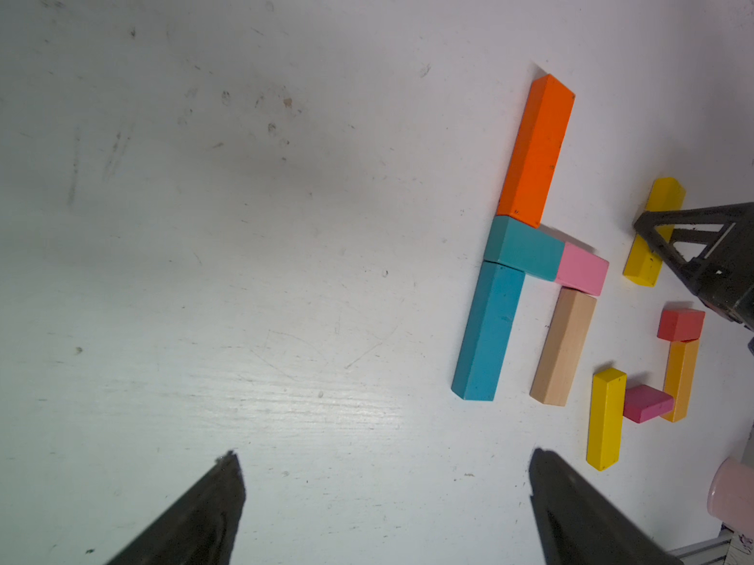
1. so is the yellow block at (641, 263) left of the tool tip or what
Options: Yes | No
No
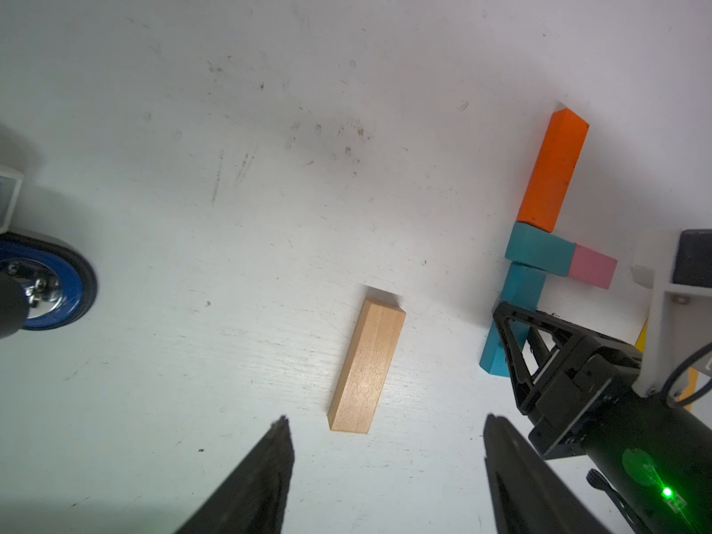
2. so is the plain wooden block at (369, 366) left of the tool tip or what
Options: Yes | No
Yes
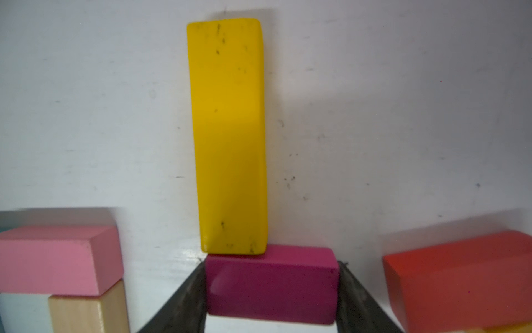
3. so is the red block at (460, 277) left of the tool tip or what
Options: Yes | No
No
